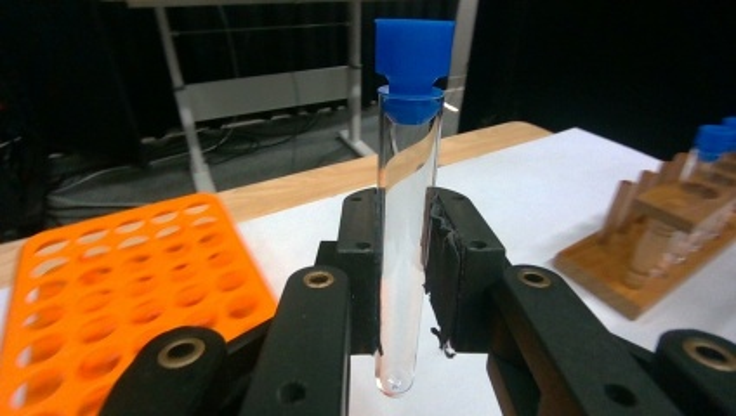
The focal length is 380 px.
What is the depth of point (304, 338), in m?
0.057
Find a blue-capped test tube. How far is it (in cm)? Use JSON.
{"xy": [412, 40], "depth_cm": 6.1}
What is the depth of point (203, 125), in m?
2.003
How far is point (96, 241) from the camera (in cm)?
24.7
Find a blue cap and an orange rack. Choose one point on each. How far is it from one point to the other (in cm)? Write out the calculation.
Blue cap: at (714, 136), depth: about 22.7 cm
Orange rack: at (139, 273), depth: about 22.5 cm
Offset across the image: about 35.6 cm
Depth offset = 22.7 - 22.5 = 0.2 cm
Straight-line distance = sqrt(offset across the image^2 + depth offset^2) = sqrt(35.6^2 + 0.2^2) = 35.6 cm
